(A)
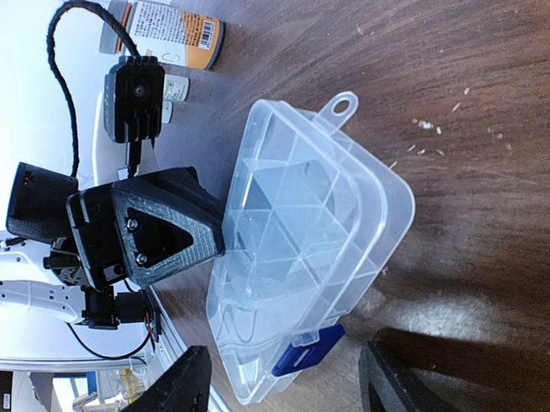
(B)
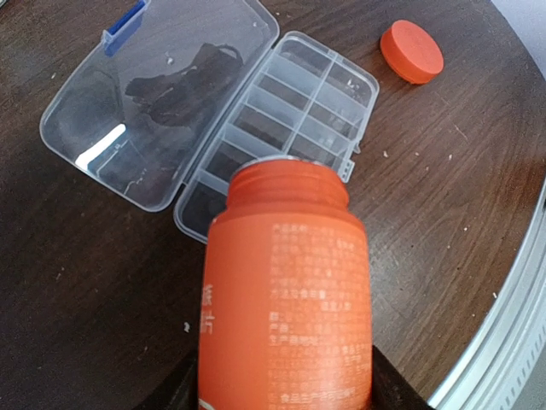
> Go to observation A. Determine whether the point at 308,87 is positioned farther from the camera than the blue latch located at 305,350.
yes
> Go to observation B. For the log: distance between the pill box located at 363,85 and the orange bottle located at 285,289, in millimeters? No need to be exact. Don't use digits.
one hundred forty millimetres
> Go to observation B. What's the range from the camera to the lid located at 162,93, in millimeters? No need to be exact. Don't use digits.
one hundred thirty-seven millimetres
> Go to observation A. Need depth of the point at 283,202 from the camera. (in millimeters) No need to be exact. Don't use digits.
one hundred eight millimetres
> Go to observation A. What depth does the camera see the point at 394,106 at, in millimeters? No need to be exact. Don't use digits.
ninety-one millimetres
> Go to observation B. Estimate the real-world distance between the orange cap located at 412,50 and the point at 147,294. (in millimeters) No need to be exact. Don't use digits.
two hundred twenty-eight millimetres
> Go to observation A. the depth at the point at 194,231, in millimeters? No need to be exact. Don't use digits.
one hundred thirty-three millimetres
